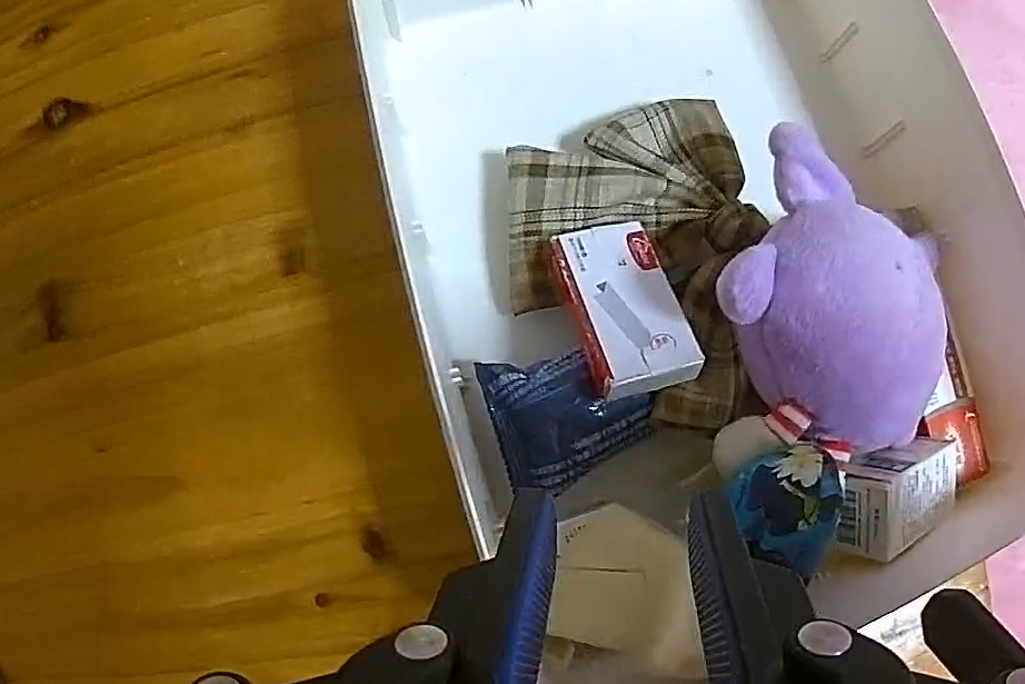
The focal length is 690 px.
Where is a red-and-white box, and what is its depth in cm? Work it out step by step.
Location: (627, 304)
Edges: (576, 326), (671, 289)
Apparent size = √((671 - 576)² + (326 - 289)²) = 102 px
Physical size ≈ 3.8 cm
Depth = focal length · physical size / apparent size = 690 · 3.8 / 102 = 25.7 cm
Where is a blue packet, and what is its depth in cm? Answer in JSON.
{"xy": [560, 420], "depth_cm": 24.6}
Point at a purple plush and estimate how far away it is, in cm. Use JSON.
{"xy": [838, 315], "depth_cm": 21.3}
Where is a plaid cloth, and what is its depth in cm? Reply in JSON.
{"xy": [616, 170], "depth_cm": 27.3}
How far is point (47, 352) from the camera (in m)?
0.243
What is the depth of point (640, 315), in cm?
24.4
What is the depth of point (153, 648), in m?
0.230
